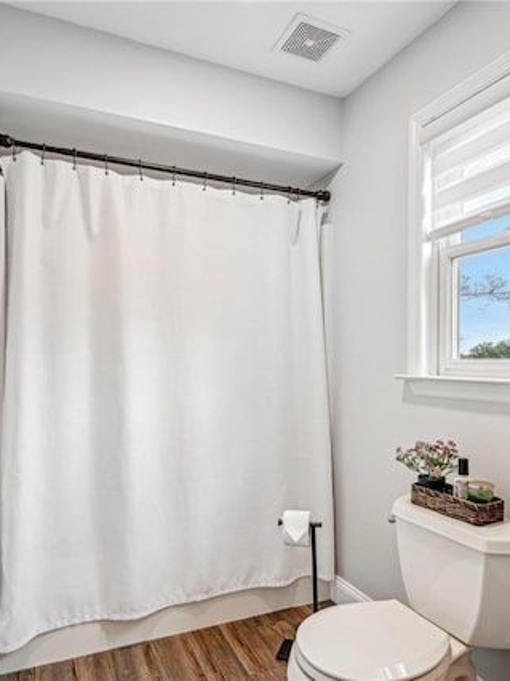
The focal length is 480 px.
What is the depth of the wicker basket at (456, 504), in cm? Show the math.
Edge pixels: (410, 498), (505, 514)
True span ≈ 28.7 cm
Apparent span = √((505 - 410)² + (514 - 498)²) = 96 px
Depth = focal length × true span / apparent span = 480 × 28.7 / 96 = 143.5 cm
